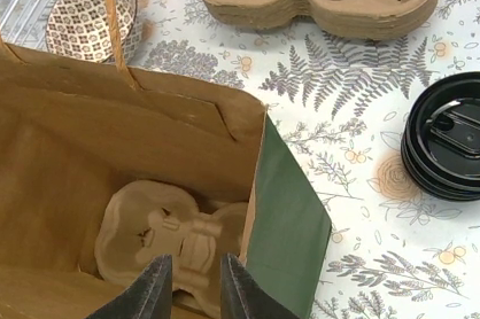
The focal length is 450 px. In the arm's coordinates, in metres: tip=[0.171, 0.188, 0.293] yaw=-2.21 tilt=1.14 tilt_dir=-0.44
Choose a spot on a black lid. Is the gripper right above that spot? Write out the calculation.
Black lid: at (478, 129)
Where the gripper would land: (300, 291)
Offset right in the picture ≈ 0.130 m
Offset up in the picture ≈ 0.117 m
Picture right, in the arm's axes = (cos(yaw), sin(yaw)) = (cos(-2.21), sin(-2.21)) = (-0.597, -0.803)
Picture up, in the arm's axes = (-sin(yaw), cos(yaw)) = (0.803, -0.597)
Move = offset right × picture right + offset up × picture up = 0.130 × (-0.597, -0.803) + 0.117 × (0.803, -0.597) = (0.016, -0.174) m
New position = tip + move = (0.171, 0.188) + (0.016, -0.174) = (0.187, 0.014) m
Distance to move = √(0.016² + (-0.174)²) = 0.175 m
Lined up (within 0.02 m)? 0.175 ≥ 0.02, so no
